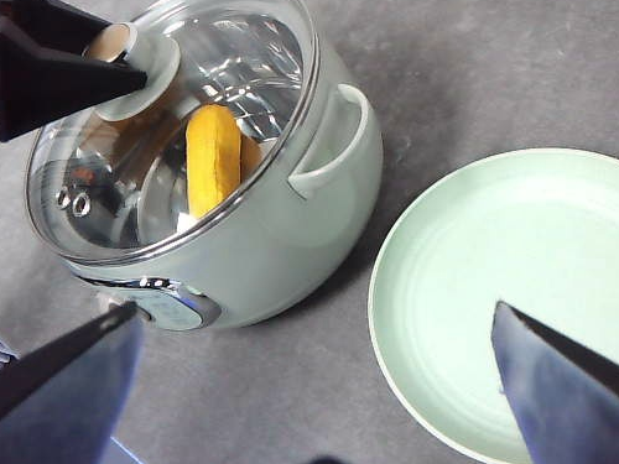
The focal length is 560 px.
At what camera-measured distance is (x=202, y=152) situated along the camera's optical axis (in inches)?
16.71

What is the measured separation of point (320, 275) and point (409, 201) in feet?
0.313

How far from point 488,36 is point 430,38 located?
2.08 inches

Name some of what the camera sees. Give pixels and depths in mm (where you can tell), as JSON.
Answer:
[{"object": "glass lid", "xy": [178, 116]}, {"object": "corn", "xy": [212, 157], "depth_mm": 419}, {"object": "plate", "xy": [544, 297], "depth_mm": 346}]

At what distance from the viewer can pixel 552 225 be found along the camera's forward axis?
36.3cm

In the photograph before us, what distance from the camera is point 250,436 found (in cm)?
40.0

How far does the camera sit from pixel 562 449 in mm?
104

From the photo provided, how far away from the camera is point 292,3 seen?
1.238 ft

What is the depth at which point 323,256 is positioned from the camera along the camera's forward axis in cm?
38.2

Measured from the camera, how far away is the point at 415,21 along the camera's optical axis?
1.691 feet

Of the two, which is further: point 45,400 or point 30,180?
point 30,180

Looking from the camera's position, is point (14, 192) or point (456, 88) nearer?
point (456, 88)

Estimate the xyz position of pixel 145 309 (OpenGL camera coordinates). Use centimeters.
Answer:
(-11.0, -5.2, -37.9)

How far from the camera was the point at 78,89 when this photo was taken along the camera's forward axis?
0.339m

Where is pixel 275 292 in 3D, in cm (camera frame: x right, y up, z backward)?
(-2.3, -4.1, -38.1)

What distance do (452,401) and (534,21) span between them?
313mm

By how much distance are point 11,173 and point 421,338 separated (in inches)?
23.30

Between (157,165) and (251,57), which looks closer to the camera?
(251,57)
